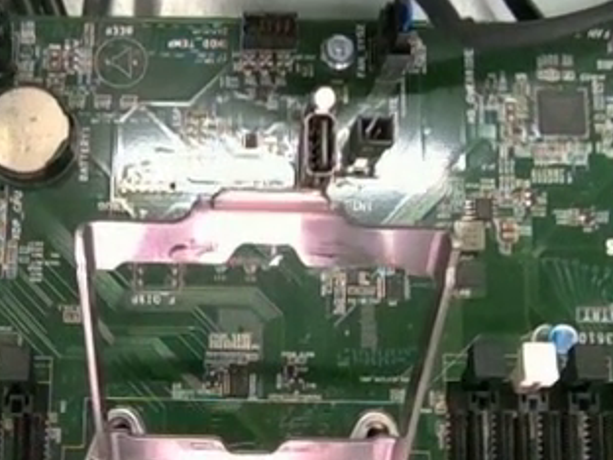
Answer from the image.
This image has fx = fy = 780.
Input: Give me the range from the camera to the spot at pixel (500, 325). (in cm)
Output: roughly 17.9 cm
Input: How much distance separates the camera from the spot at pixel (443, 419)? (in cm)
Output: roughly 17.2 cm
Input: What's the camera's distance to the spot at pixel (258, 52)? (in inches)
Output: roughly 7.4 in
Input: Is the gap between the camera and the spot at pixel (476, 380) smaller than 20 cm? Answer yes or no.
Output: yes
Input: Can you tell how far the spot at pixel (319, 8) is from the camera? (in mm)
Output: roughly 207 mm
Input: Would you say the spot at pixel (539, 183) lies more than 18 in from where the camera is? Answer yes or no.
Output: no
